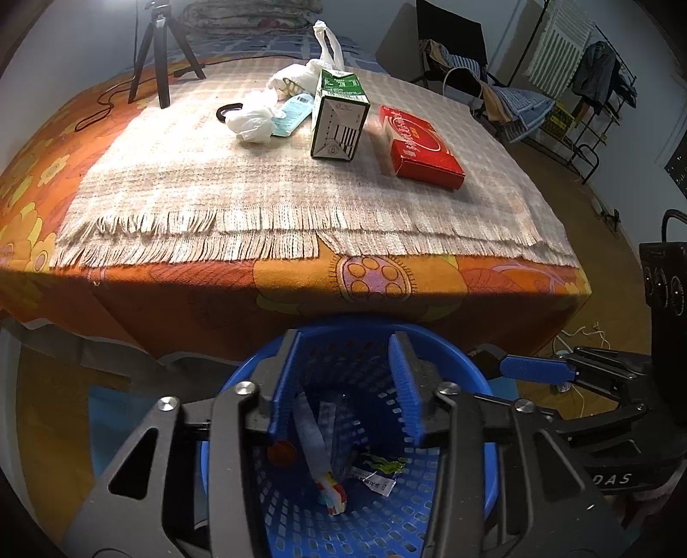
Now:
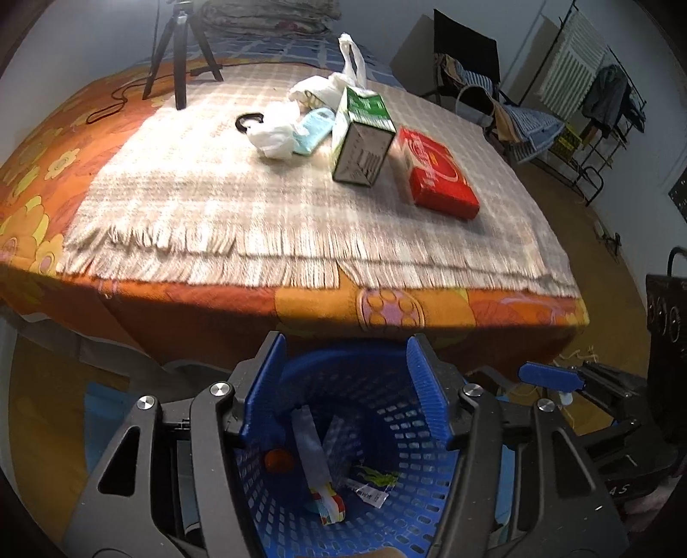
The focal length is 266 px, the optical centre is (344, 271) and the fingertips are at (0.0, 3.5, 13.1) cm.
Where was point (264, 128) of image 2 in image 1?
[242, 113]
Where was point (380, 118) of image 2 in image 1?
[354, 94]
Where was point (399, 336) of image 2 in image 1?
[386, 306]
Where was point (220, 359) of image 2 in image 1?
[213, 347]
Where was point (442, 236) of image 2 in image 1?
[426, 205]
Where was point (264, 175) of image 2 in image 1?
[244, 158]
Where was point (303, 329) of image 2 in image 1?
[285, 302]
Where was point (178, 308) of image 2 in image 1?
[161, 288]
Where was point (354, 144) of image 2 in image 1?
[329, 119]
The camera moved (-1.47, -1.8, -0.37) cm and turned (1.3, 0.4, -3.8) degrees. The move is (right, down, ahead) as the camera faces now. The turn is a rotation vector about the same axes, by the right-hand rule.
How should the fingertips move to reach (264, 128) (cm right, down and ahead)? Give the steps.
Same point in image 1: (242, 113)
Lens distortion: too large to triangulate
Depth by eye ≈ 21.0 cm
Right of the camera ≈ -7.3 cm
Down from the camera ≈ -13.1 cm
Offset = (right, down, depth) - fingertips = (-7.3, -13.1, 21.0) - (0.0, 3.5, 13.1) = (-7.3, -16.6, 7.9) cm
Would closing now pinch that exact spot? no
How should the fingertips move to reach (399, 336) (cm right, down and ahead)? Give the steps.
Same point in image 1: (386, 306)
Lens distortion: too large to triangulate
Depth by eye ≈ 20.2 cm
Right of the camera ≈ 4.3 cm
Down from the camera ≈ 5.1 cm
Offset = (right, down, depth) - fingertips = (4.3, 5.1, 20.2) - (0.0, 3.5, 13.1) = (4.3, 1.6, 7.1) cm
Would closing now pinch that exact spot? no
